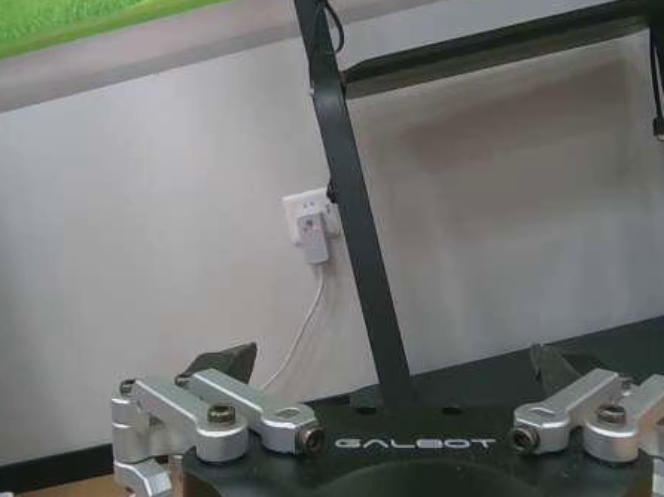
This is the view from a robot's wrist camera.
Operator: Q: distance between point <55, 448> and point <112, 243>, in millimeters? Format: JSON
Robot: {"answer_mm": 420}
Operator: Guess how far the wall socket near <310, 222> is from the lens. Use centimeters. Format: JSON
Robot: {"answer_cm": 99.2}
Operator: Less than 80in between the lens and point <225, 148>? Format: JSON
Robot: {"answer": true}
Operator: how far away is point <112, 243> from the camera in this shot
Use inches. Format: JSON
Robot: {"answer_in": 41.6}
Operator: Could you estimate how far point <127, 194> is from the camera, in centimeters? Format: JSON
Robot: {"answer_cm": 103.8}
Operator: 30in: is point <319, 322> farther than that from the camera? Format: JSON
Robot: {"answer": true}
